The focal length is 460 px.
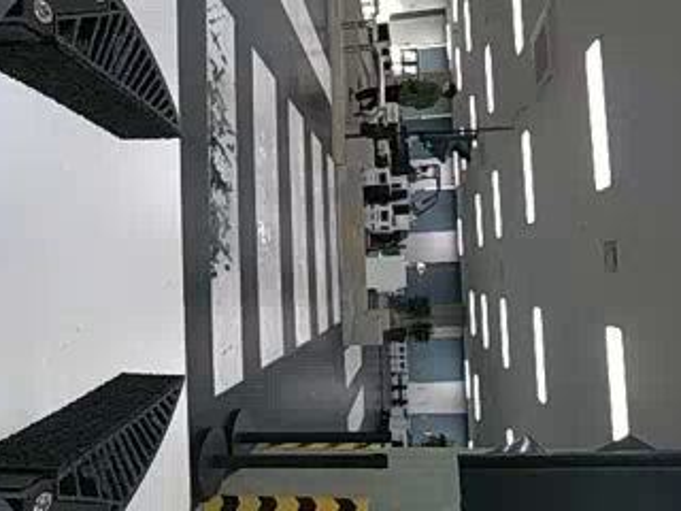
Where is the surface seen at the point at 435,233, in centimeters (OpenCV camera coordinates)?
(273.4, -64.6, 1330.1)

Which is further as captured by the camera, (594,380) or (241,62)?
(594,380)

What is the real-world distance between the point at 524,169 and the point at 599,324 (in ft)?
9.881

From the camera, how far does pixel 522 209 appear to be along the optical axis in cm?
672.1

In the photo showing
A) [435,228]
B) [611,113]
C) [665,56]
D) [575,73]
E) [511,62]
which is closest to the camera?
[665,56]

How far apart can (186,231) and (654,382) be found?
127.21 inches

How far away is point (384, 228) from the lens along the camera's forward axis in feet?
30.814

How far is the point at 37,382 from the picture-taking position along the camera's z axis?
0.376 m

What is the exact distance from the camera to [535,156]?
5900mm

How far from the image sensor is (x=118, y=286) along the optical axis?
0.484 metres

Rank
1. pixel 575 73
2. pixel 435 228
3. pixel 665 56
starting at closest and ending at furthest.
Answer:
pixel 665 56 → pixel 575 73 → pixel 435 228

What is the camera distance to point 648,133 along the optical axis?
10.213ft

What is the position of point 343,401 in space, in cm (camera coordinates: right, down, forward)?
(4.7, 200.5, 635.7)

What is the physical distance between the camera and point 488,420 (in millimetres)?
10388

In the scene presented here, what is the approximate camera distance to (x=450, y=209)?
13.266 m

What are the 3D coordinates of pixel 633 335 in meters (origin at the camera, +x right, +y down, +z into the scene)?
(2.235, 0.610, 3.471)

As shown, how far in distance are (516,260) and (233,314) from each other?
5.689 meters

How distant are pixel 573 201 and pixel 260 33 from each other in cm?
338.5

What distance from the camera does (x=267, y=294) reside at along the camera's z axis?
3309 mm

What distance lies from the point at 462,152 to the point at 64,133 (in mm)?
6528

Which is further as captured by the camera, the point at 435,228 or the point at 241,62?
the point at 435,228

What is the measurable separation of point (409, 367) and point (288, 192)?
1075.8 cm

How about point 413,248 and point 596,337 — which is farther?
point 413,248
